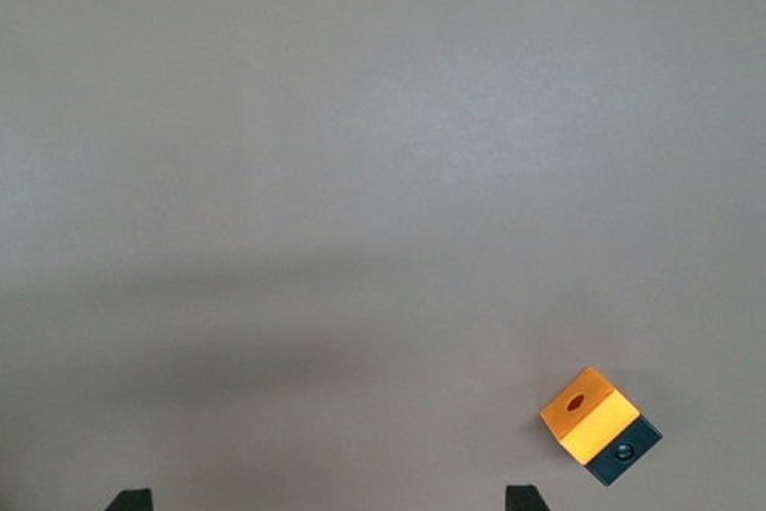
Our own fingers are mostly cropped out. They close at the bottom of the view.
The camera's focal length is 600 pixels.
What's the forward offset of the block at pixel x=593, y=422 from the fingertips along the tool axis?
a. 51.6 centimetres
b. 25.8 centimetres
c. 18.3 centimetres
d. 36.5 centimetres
d. 36.5 centimetres
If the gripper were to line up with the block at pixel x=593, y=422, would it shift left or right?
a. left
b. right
b. right
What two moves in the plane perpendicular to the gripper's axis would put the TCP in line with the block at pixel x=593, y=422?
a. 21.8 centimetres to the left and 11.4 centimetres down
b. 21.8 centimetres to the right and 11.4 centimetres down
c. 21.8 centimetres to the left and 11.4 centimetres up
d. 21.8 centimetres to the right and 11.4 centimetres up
b. 21.8 centimetres to the right and 11.4 centimetres down
